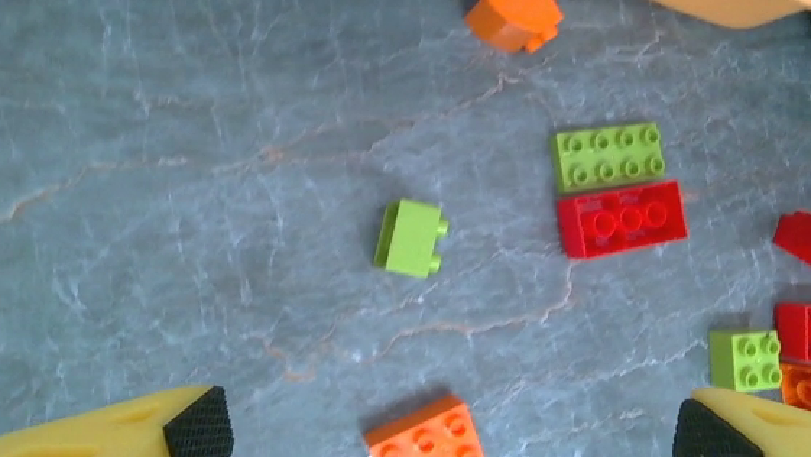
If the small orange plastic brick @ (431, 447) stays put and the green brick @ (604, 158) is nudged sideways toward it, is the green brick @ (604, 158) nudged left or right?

Left

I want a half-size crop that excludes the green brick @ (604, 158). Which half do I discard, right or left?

Right

